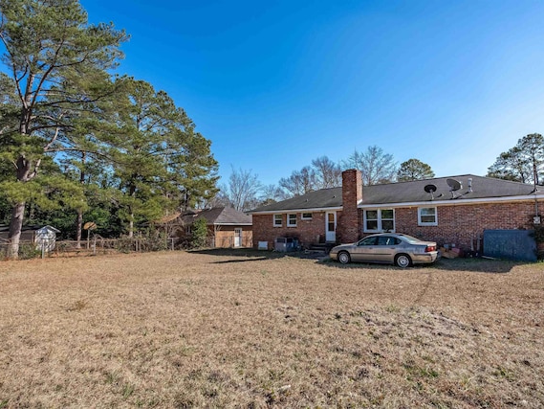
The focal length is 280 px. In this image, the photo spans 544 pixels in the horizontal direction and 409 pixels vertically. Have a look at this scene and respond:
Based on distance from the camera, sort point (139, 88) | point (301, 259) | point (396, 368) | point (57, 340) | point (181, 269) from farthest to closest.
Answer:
point (139, 88) → point (301, 259) → point (181, 269) → point (57, 340) → point (396, 368)

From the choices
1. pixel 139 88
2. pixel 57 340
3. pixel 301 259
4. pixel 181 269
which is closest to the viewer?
pixel 57 340

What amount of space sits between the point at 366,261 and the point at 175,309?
8407 millimetres

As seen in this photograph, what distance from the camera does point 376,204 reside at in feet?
49.0

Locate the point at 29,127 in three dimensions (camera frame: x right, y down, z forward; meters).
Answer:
(-15.47, -4.87, 17.77)

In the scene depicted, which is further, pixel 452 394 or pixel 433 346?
pixel 433 346

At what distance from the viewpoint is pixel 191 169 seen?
25196mm

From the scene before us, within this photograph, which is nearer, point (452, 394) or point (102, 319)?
point (452, 394)

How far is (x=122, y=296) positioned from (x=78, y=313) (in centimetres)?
142

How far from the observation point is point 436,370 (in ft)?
10.7

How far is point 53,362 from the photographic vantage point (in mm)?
3658

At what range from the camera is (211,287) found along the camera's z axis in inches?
310

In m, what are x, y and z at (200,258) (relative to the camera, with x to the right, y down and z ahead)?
(-4.19, 3.14, 16.34)

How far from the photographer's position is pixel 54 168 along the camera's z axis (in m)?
19.1

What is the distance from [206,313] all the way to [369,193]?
14.0m

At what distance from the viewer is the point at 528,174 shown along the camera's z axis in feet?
116

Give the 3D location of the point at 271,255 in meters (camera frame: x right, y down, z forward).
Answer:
(-0.05, 2.98, 16.36)

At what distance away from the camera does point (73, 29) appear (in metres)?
13.8

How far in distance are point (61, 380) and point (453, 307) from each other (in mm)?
6509

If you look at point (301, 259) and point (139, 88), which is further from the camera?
point (139, 88)

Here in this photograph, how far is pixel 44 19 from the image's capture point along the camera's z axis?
1319cm

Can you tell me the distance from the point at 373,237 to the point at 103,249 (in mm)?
17722

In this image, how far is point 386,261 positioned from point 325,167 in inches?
1221
